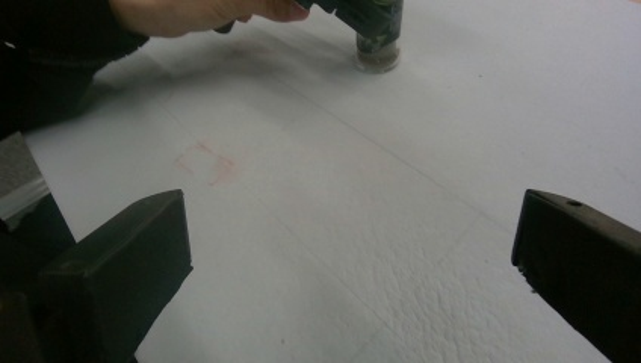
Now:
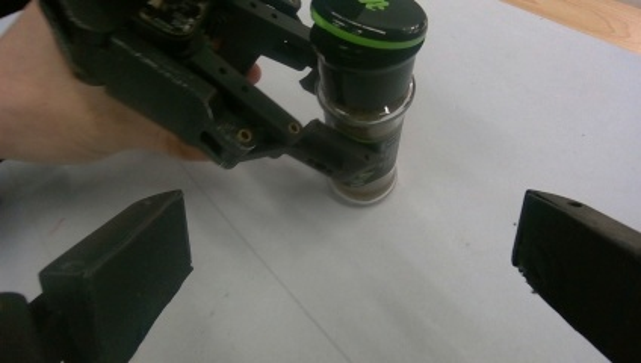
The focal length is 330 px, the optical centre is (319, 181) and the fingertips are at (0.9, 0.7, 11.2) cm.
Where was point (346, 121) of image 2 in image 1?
out of view
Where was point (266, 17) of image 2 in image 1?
out of view
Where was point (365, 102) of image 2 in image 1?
out of view
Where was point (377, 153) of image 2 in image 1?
[389, 14]
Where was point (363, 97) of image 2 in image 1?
out of view
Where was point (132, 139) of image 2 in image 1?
[245, 4]
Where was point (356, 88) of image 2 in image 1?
out of view
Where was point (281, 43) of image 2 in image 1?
out of view
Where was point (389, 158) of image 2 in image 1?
[396, 23]
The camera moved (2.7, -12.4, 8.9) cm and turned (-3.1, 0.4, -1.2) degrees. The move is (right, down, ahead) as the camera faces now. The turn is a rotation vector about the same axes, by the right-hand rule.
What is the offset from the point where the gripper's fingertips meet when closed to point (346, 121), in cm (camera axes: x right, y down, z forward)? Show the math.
In image 1: out of view, so can't triangulate
Estimated depth ≈ 13.2 cm
Right of the camera = (x - centre x) * depth / focal length = (346 - 319) * 13.2 / 330 = 1.1 cm
Down from the camera = (y - centre y) * depth / focal length = (121 - 181) * 13.2 / 330 = -2.4 cm
Offset = (right, down, depth) - fingertips = (1.1, -2.4, 13.2) - (0.9, 0.7, 11.2) = (0.2, -3.1, 2.0) cm
Is that point where the fingertips would close? no
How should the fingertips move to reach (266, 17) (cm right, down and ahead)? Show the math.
In image 1: out of view, so can't triangulate
Estimated depth ≈ 14.2 cm
Right of the camera = (x - centre x) * depth / focal length = (266 - 319) * 14.2 / 330 = -2.3 cm
Down from the camera = (y - centre y) * depth / focal length = (17 - 181) * 14.2 / 330 = -7.1 cm
Offset = (right, down, depth) - fingertips = (-2.3, -7.1, 14.2) - (0.9, 0.7, 11.2) = (-3.2, -7.8, 3.0) cm
Is that point where the fingertips would close? no
